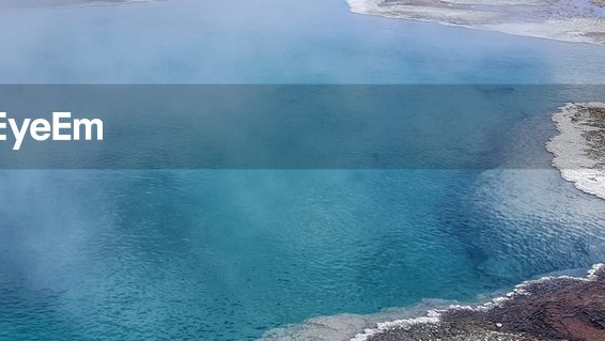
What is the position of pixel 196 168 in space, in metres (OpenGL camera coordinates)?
(-2.51, 0.05, -20.04)

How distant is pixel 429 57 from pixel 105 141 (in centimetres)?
1387

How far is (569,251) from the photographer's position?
1689 cm

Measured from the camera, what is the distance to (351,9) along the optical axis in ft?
121

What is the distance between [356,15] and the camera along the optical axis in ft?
118

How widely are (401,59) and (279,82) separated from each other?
5588mm

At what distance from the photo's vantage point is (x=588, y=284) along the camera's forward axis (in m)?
15.6

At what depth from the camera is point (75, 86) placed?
24.9 m

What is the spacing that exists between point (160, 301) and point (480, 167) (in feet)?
31.1

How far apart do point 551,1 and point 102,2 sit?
19474 millimetres

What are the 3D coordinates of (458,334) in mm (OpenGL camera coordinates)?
(2322, -2490, -13842)

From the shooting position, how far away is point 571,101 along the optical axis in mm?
25501

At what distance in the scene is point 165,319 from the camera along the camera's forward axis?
45.9 feet

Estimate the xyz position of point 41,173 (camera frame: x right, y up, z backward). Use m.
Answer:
(-6.07, -0.09, -19.36)

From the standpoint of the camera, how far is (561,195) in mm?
19195

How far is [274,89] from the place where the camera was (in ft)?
85.9
